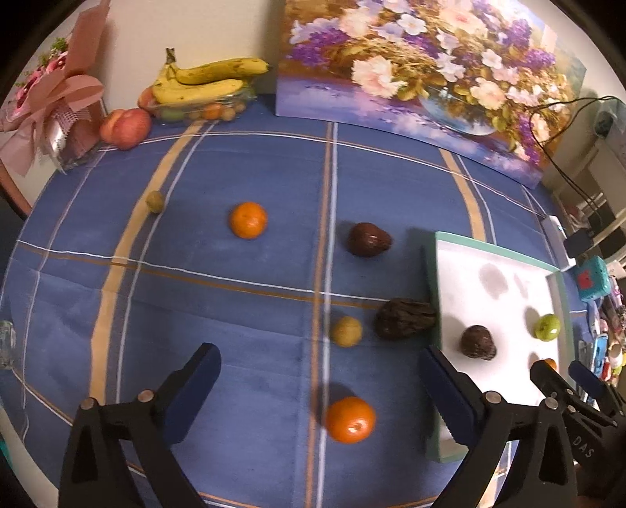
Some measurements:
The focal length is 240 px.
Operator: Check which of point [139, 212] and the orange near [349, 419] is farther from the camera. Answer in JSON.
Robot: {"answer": "point [139, 212]"}
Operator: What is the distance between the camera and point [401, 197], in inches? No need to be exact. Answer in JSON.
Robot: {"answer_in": 11}
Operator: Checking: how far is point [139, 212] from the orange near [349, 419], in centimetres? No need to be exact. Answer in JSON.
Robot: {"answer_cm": 31}
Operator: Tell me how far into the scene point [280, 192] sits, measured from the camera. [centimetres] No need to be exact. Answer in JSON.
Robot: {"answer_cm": 26}
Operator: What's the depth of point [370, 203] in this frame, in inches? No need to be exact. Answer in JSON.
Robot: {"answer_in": 10}
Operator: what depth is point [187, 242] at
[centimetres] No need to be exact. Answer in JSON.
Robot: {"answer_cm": 22}
